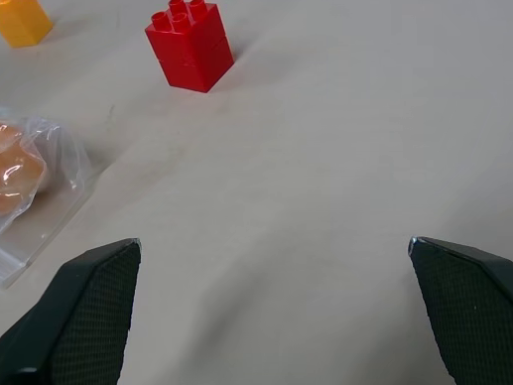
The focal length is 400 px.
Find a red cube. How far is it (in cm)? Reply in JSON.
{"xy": [189, 44], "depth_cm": 20.8}
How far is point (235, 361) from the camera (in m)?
0.12
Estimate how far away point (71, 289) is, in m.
0.07
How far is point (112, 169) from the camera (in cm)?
20.2
